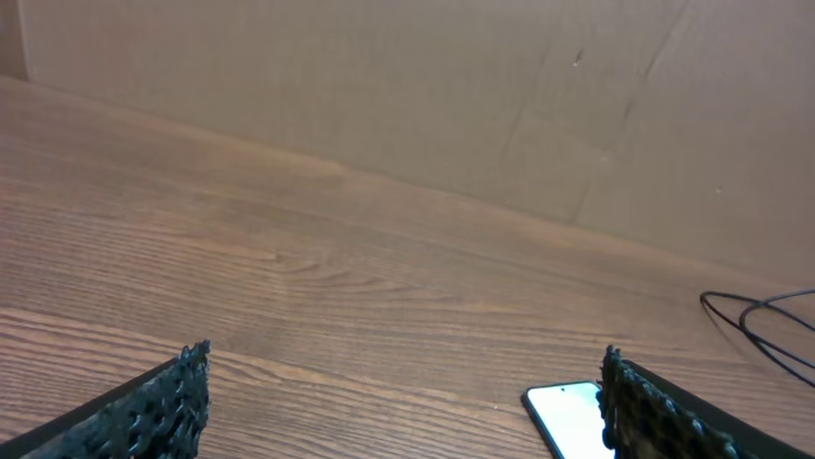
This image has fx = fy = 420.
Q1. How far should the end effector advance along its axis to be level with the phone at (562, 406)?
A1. About 156 millimeters, forward only.

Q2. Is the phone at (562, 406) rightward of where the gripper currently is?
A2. Yep

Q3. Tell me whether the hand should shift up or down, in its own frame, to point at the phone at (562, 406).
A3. It's down in the gripper's frame.

